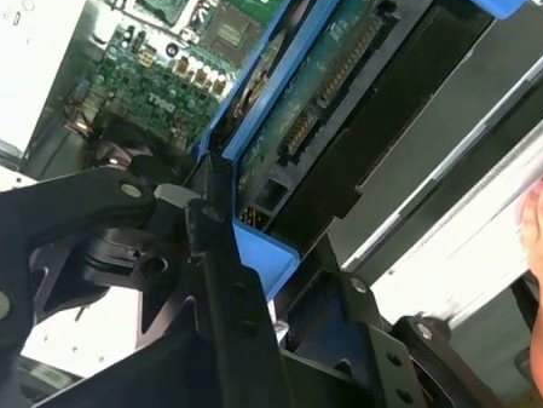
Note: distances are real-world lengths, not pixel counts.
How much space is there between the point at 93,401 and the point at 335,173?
8.1 cm

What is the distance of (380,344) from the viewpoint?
97 mm

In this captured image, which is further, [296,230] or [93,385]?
[296,230]

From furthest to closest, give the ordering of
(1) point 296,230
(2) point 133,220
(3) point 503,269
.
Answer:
(3) point 503,269 > (1) point 296,230 > (2) point 133,220

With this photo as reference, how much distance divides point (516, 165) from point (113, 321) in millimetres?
508

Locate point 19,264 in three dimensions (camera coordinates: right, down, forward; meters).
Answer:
(-0.039, 0.009, 0.071)

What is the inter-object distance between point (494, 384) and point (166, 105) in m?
2.089

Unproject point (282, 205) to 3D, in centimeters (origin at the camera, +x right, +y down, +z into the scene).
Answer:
(0.3, 0.0, 12.8)

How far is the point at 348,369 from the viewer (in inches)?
3.89

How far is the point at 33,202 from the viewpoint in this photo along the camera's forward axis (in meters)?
0.085

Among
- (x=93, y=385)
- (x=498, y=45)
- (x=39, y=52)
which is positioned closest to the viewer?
(x=93, y=385)

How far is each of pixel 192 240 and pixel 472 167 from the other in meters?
0.261

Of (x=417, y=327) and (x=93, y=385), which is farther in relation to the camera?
(x=417, y=327)

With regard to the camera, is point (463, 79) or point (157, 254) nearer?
point (157, 254)

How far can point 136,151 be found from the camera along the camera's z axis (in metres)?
0.377

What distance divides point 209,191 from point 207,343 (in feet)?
0.190

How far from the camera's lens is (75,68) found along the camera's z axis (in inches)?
14.12

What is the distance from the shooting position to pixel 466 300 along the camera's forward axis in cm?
62.8

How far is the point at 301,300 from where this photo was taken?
0.131m

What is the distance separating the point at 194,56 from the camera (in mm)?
415

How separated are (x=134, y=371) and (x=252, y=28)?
0.382 metres

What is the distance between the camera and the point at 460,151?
0.316 metres

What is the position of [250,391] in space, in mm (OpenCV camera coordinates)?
(-3, 26, 66)
